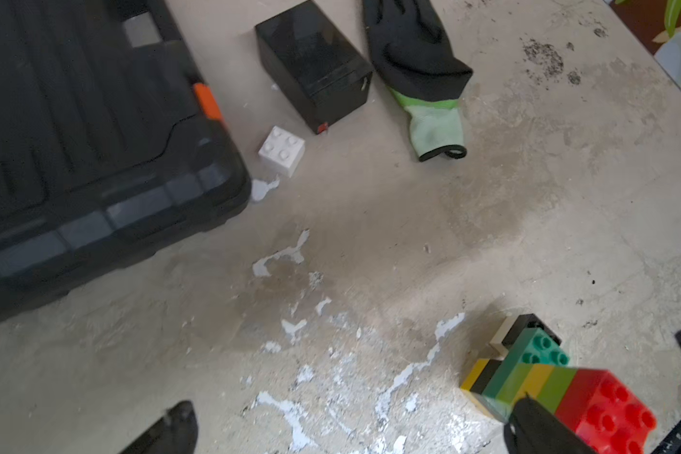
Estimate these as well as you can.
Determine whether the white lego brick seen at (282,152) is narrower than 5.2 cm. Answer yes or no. Yes.
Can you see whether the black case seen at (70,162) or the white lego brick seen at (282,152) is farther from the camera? The white lego brick.
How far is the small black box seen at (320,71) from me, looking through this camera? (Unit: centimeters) 29.8 cm.
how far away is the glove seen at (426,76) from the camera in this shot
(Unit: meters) 0.357 m.
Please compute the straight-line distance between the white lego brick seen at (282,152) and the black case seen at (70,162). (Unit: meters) 0.148 m.
